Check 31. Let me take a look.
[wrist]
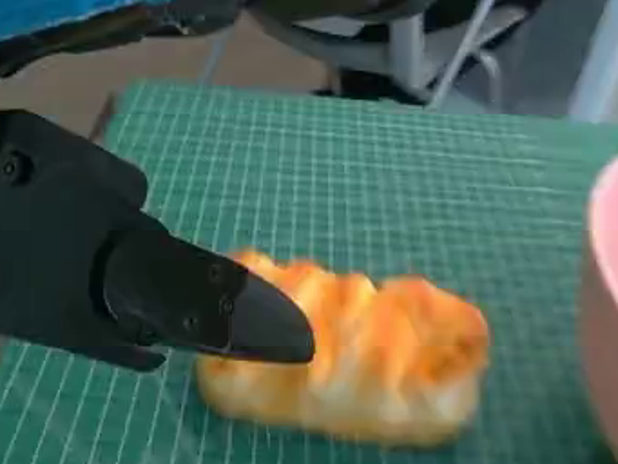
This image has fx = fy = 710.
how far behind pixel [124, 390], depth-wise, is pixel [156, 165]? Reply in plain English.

Estimated 0.115 m.

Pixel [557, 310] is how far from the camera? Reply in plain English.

I'd estimate 0.341 m.

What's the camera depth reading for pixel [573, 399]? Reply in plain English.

0.302 m.

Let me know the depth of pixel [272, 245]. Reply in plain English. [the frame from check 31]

It's about 0.355 m away.

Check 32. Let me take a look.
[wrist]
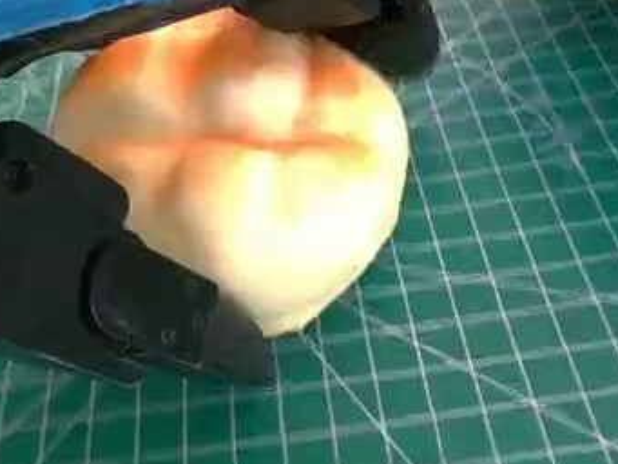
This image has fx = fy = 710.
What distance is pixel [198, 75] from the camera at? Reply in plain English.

0.131 m, roughly.

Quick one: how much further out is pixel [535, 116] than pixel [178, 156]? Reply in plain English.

0.057 m more distance.

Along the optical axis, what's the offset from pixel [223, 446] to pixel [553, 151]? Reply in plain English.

Close to 0.038 m.

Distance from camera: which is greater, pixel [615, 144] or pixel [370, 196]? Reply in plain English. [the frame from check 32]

pixel [615, 144]

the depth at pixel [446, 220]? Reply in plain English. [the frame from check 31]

About 0.385 m from the camera.

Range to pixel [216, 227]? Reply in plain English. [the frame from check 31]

Estimated at 0.359 m.

